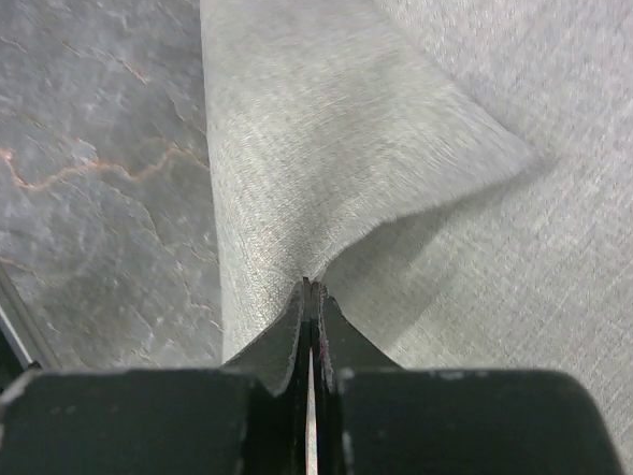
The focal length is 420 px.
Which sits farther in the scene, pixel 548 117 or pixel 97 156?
pixel 97 156

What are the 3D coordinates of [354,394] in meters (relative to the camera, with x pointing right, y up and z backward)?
(0.003, -0.013, -0.034)

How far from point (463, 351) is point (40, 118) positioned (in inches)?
12.73

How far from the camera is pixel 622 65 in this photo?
0.16m

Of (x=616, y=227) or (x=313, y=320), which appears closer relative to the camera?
(x=313, y=320)

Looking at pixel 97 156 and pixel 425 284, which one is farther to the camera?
pixel 97 156

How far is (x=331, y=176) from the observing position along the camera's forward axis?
17.4 cm

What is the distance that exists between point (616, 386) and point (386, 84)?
155 mm

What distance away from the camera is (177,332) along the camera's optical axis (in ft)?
0.82

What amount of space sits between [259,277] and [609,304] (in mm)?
138

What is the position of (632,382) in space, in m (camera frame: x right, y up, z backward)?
(0.122, -0.056, -0.160)

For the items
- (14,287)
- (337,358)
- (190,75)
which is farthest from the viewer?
(14,287)

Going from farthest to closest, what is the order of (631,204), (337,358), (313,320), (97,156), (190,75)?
(97,156), (190,75), (631,204), (313,320), (337,358)

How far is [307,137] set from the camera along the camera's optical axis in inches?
6.92

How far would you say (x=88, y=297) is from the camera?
11.04 inches

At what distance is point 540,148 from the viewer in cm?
17.4

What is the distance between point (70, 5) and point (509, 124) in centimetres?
30.5

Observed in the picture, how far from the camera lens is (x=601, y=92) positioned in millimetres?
165

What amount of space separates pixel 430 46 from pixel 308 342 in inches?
6.21

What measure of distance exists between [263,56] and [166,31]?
10.5cm

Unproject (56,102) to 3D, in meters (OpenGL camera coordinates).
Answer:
(-0.186, 0.097, -0.298)

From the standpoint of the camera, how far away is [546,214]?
0.17 metres

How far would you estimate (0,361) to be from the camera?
30.6cm
